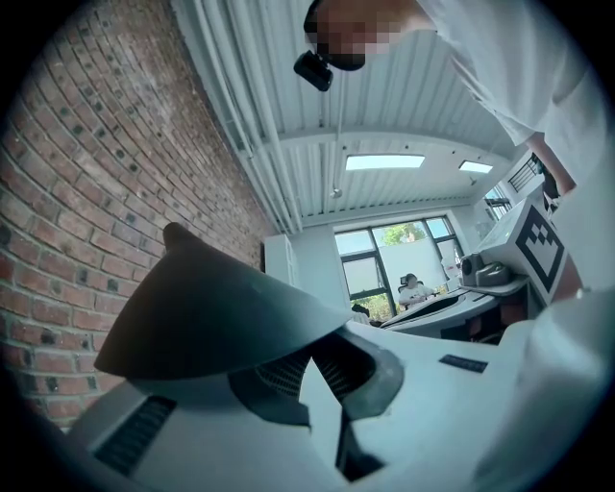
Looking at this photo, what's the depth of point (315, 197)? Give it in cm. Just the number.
275.4
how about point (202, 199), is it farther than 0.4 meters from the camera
Yes
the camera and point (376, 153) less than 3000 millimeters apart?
Yes
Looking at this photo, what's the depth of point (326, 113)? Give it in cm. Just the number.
126.2
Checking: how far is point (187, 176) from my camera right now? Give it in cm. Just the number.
65.4
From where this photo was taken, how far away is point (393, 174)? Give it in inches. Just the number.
95.2
